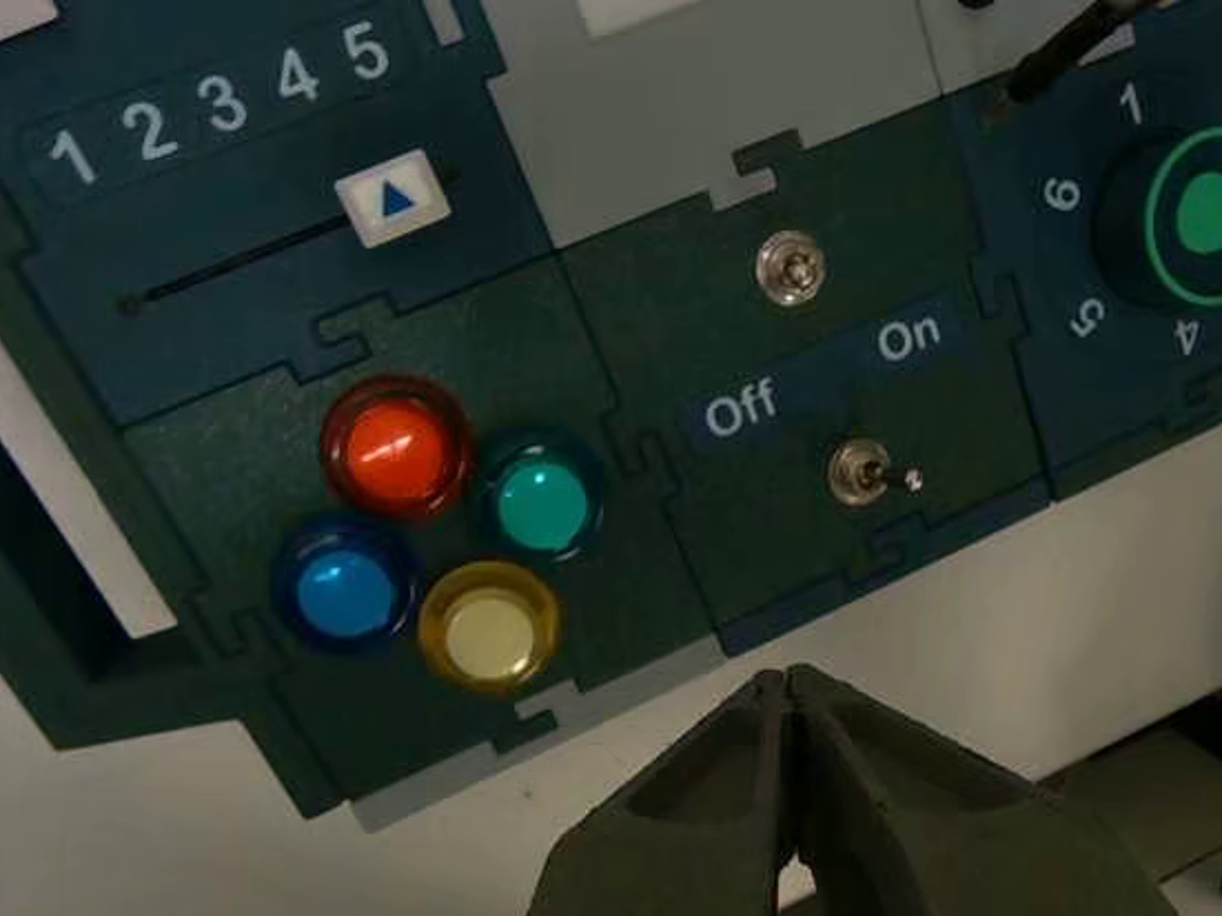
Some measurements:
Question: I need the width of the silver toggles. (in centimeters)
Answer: 1.7cm.

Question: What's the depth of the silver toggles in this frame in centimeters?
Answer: 22.9cm.

